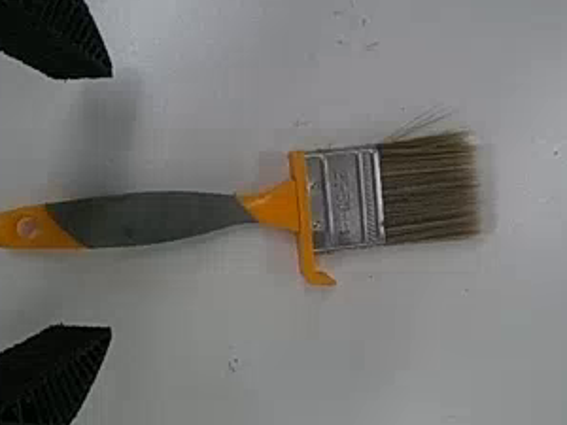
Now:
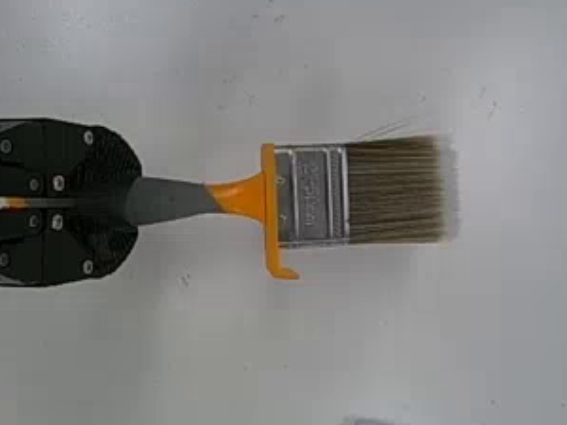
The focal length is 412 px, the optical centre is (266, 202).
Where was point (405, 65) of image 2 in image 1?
[531, 109]
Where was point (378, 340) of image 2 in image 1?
out of view
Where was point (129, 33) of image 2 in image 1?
[187, 61]
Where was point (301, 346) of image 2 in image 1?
out of view
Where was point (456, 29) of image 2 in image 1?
out of view
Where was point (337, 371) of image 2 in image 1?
out of view
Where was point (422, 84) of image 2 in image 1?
[552, 134]
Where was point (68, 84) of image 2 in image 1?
[111, 121]
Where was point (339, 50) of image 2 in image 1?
[446, 88]
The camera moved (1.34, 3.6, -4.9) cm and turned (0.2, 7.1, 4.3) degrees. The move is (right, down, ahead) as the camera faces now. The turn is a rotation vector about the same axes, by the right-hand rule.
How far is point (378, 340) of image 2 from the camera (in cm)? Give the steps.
In image 1: out of view, so can't triangulate
Estimated depth ≈ 28.3 cm
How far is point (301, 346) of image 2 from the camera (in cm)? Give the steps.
In image 1: out of view, so can't triangulate
Estimated depth ≈ 27.0 cm
